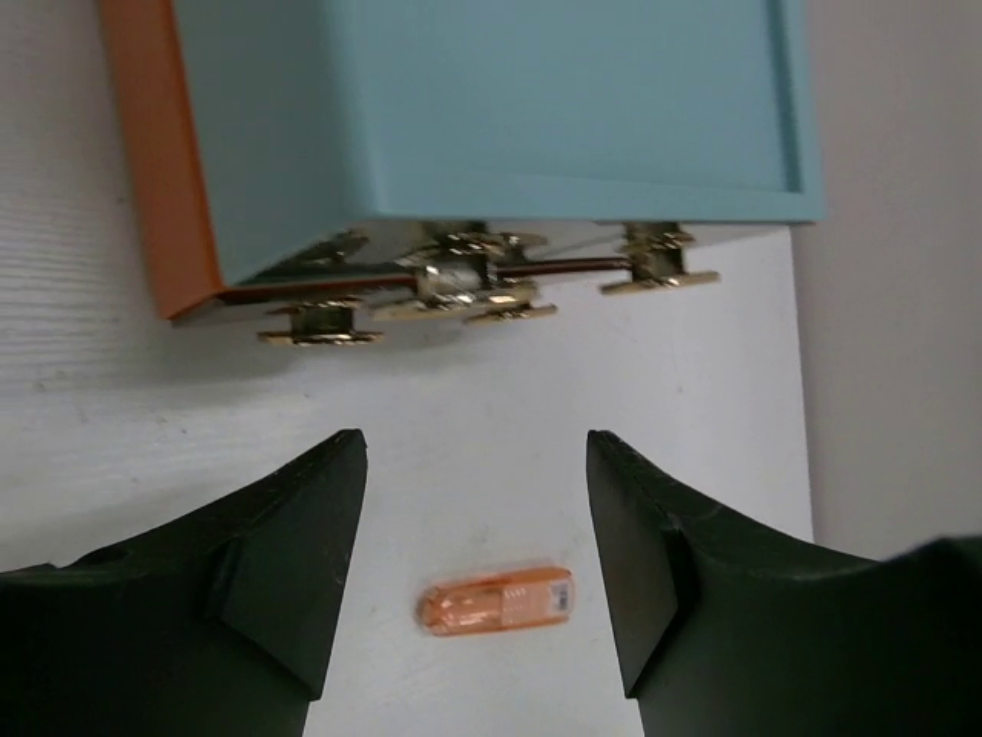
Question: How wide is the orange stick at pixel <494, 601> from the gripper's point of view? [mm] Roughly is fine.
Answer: 26

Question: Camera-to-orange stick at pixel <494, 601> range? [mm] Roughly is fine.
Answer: 269

